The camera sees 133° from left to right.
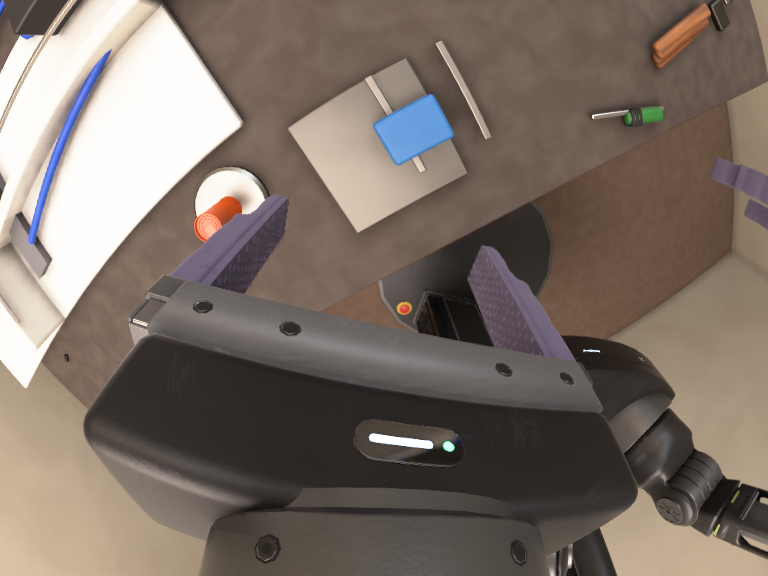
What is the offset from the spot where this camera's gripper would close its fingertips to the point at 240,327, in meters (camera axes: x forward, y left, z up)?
(-0.119, 0.029, -0.036)

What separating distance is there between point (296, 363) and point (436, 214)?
1.255 feet

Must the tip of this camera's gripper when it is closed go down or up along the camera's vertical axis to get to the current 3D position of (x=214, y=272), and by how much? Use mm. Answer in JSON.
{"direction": "down", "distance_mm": 22}

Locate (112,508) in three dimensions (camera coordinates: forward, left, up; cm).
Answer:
(100.3, 137.2, -111.5)

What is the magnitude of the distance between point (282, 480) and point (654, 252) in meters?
1.87

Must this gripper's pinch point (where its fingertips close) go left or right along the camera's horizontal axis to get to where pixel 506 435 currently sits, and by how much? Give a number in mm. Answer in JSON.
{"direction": "right", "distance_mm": 24}

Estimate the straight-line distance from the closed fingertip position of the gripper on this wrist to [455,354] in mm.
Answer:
118

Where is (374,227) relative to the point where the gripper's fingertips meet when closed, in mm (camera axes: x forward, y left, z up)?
(239, 12, 51)

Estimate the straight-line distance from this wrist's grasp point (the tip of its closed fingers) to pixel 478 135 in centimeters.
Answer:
26.8

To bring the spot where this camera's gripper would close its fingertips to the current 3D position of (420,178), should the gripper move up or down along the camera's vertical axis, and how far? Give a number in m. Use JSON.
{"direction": "up", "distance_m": 0.104}

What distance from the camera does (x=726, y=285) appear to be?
120.6cm

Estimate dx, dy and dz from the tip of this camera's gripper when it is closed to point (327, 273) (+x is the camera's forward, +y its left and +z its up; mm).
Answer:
(269, 77, -7)

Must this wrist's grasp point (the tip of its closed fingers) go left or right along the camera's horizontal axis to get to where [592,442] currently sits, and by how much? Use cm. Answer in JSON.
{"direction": "right", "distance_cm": 4.7}

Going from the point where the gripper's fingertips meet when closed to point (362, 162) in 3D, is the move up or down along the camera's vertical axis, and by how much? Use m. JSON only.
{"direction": "up", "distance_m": 0.119}

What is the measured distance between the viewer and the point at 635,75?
1.015 ft

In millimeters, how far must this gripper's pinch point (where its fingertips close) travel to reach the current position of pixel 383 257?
262

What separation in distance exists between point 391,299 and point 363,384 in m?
0.98

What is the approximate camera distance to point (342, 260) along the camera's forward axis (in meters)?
0.44

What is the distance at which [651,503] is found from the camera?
0.82 meters

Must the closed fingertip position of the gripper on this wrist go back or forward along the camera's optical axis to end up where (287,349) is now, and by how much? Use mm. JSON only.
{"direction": "back", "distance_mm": 121}
